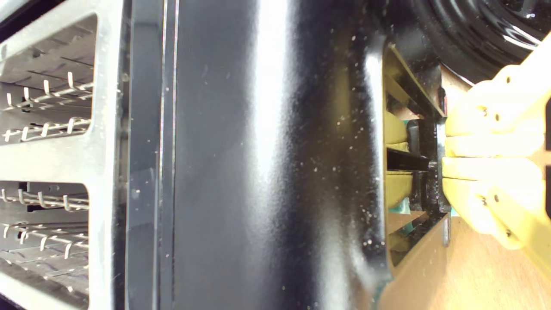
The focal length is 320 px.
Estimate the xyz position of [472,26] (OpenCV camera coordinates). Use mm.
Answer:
(154, -102, 240)

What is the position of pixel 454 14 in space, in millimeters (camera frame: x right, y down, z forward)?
(143, -113, 244)

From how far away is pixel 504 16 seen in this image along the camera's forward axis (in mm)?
231

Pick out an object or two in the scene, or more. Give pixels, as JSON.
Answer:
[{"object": "lever knob", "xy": [417, 192]}]

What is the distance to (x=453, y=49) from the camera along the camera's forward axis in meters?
0.245

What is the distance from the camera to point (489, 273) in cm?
23.9

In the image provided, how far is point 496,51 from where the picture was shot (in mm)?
235

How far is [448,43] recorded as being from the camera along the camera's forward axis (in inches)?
9.68

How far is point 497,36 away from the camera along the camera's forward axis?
23.4cm

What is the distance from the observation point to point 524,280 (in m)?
0.227

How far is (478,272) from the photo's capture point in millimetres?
242
